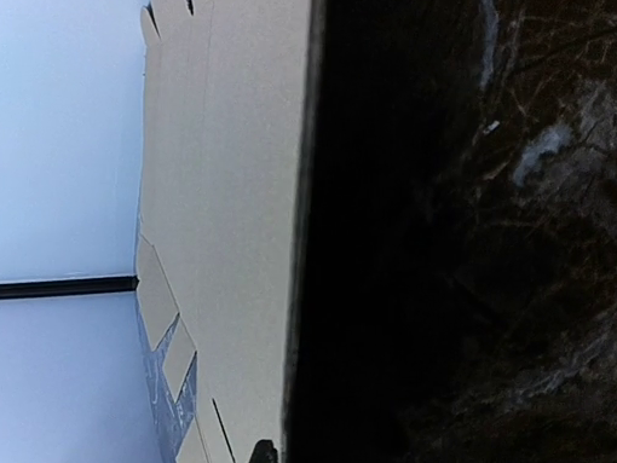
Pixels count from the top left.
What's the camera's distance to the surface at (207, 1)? It's about 23.6 centimetres away.
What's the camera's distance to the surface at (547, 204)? It's about 6.4 centimetres away.
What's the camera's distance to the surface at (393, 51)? It's about 9.7 centimetres away.
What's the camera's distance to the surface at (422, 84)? It's about 9.0 centimetres away.
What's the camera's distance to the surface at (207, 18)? It's about 23.7 centimetres away.
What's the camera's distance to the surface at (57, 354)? It's about 80.5 centimetres away.
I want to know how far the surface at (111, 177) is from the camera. That's 65.4 centimetres.
